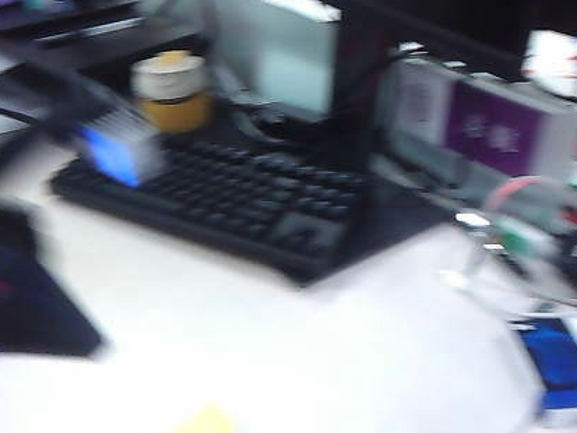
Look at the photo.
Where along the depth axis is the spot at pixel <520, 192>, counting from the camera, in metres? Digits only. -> 0.655
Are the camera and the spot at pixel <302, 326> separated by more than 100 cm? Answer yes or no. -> No.
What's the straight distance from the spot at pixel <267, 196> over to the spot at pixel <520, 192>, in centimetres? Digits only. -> 26.4
